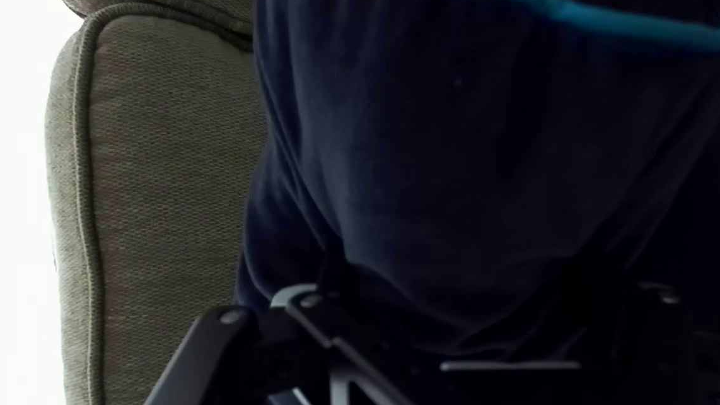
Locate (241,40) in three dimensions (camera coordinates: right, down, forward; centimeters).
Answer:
(-9.2, -12.5, 36.1)

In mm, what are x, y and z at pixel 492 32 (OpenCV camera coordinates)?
(29, -38, 102)

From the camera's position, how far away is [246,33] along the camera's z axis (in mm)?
360

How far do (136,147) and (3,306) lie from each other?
0.33m

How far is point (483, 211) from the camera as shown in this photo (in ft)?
0.38

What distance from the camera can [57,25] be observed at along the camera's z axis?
1.551 ft

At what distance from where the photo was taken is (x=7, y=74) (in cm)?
47.0

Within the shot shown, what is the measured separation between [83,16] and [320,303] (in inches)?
14.41

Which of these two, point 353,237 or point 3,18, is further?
point 3,18

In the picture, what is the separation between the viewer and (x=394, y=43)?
104mm

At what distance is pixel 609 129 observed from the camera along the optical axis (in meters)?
0.11

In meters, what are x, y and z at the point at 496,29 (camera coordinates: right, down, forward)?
(0.030, -0.038, 0.102)

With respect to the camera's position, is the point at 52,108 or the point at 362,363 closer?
the point at 362,363

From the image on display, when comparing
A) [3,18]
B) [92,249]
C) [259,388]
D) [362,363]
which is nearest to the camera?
[362,363]

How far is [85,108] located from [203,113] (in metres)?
0.07

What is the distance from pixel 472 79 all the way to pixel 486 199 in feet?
0.10

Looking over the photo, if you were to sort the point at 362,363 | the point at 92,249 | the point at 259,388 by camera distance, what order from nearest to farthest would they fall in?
1. the point at 362,363
2. the point at 259,388
3. the point at 92,249

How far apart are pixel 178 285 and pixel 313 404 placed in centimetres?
24.0

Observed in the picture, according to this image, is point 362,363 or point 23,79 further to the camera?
point 23,79

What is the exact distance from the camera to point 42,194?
1.618ft

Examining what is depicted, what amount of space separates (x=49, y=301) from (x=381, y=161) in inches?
21.04

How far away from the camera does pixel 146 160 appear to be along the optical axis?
316 millimetres

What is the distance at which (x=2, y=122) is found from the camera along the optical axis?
1.555 ft
